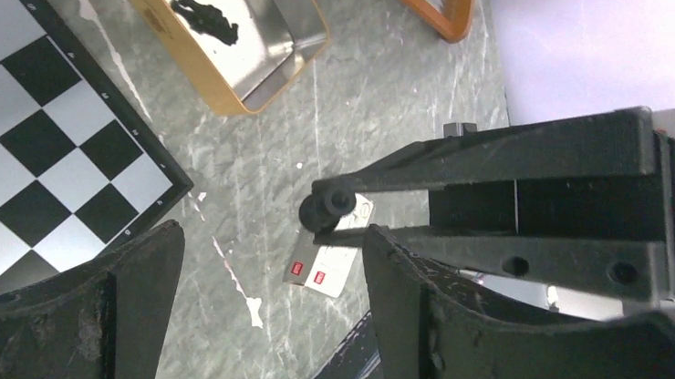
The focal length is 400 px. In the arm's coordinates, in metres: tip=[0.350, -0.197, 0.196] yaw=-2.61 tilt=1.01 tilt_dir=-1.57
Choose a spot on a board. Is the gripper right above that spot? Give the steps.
Board: at (11, 141)
Spot straight below the gripper: (128, 190)
Gap right in the picture ≈ -0.069 m
Gap up in the picture ≈ 0.034 m
Picture right, in the arm's axes = (cos(yaw), sin(yaw)) = (cos(-2.61), sin(-2.61)) = (-0.862, -0.507)
Picture up, in the arm's axes = (-sin(yaw), cos(yaw)) = (0.507, -0.862)
Move = gap right × picture right + gap up × picture up = -0.069 × (-0.862, -0.507) + 0.034 × (0.507, -0.862) = (0.077, 0.006) m
Goal = tip + move = (0.350, -0.197) + (0.077, 0.006) = (0.427, -0.191) m
Length of the move = √(0.077² + 0.006²) = 0.077 m
Lined up (within 0.02 m)? 0.077 ≥ 0.02, so no
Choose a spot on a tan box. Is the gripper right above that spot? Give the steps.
Tan box: at (221, 23)
Spot straight below the gripper: (128, 190)
Gap right in the picture ≈ 0.076 m
Gap up in the picture ≈ 0.134 m
Picture right, in the arm's axes = (cos(yaw), sin(yaw)) = (cos(-2.61), sin(-2.61)) = (-0.862, -0.507)
Picture up, in the arm's axes = (-sin(yaw), cos(yaw)) = (0.507, -0.862)
Move = gap right × picture right + gap up × picture up = 0.076 × (-0.862, -0.507) + 0.134 × (0.507, -0.862) = (0.002, -0.154) m
Goal = tip + move = (0.350, -0.197) + (0.002, -0.154) = (0.352, -0.351) m
Length of the move = √(0.002² + (-0.154)²) = 0.154 m
Lined up (within 0.02 m)? 0.154 ≥ 0.02, so no
